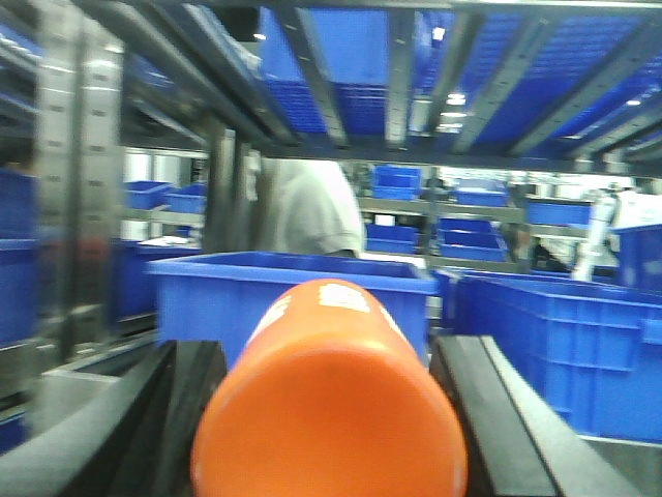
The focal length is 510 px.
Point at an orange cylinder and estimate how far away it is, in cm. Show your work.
Location: (331, 405)
Edges: (218, 387), (440, 387)
Apparent size = 440 - 218 = 222 px
Actual size ≈ 3.8 cm
Distance = focal length * actual size / apparent size = 510 * 3.8 / 222 = 8.7 cm
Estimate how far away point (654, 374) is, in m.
0.598
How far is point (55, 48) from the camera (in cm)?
69.2
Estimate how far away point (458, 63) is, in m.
0.852
